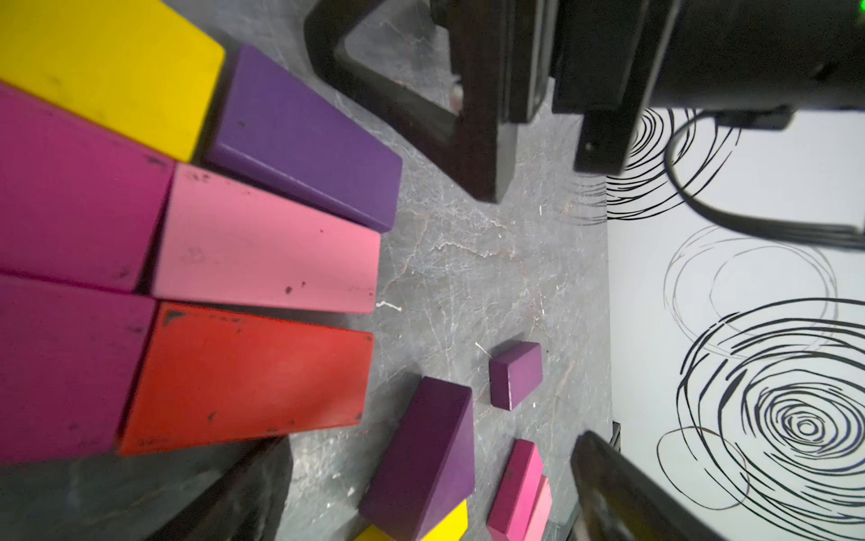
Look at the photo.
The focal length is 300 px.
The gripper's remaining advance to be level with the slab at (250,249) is 1.0 centimetres.
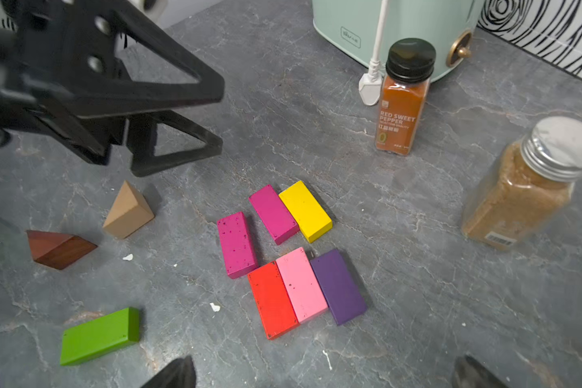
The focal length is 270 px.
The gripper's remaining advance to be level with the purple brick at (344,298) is 12.2 centimetres.
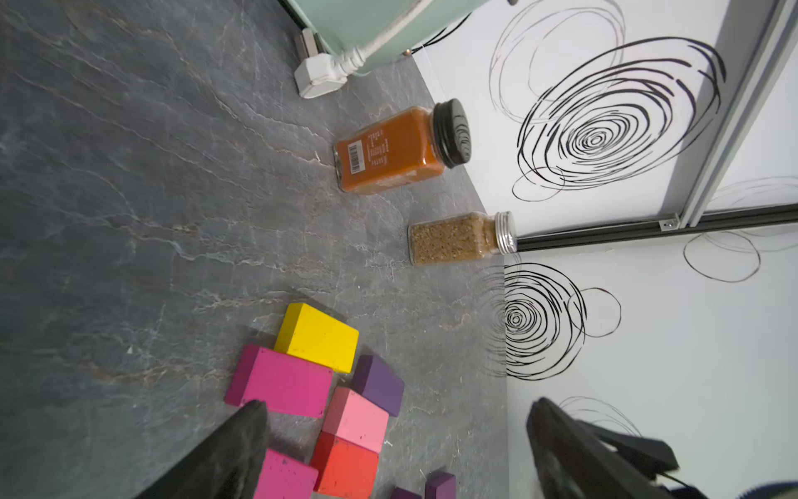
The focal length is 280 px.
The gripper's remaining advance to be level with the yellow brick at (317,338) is 7.9 centimetres.
